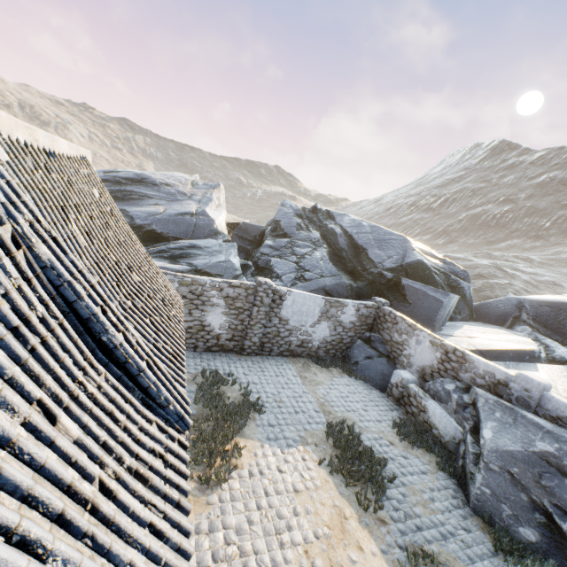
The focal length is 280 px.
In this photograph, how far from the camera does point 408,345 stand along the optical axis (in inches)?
467

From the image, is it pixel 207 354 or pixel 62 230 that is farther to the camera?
pixel 207 354

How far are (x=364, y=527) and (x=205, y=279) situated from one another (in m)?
8.28

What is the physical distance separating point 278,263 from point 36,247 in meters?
14.2

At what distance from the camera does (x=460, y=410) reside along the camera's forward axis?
29.6ft

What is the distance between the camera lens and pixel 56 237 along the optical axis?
2822 mm

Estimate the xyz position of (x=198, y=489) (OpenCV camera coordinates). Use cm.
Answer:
(-178, 428, 589)

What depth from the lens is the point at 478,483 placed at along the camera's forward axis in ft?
23.7

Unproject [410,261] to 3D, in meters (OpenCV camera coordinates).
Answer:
(7.41, -1.27, 16.53)

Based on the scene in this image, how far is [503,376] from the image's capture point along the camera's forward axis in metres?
8.78

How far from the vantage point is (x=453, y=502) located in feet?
23.8

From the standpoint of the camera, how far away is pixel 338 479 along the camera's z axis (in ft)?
23.1

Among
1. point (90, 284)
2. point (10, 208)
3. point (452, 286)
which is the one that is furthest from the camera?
point (452, 286)

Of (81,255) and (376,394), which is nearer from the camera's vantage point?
(81,255)

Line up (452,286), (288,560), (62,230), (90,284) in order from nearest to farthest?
(90,284)
(62,230)
(288,560)
(452,286)

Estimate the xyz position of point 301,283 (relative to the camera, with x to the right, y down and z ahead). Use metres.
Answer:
(0.97, -0.02, 15.15)

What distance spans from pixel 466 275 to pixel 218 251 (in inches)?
606

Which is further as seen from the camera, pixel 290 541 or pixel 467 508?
pixel 467 508

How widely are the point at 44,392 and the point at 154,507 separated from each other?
4.12 feet

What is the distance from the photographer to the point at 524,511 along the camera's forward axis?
667cm

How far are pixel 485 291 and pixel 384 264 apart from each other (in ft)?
67.6

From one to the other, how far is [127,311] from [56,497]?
9.90 feet

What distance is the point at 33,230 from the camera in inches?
101
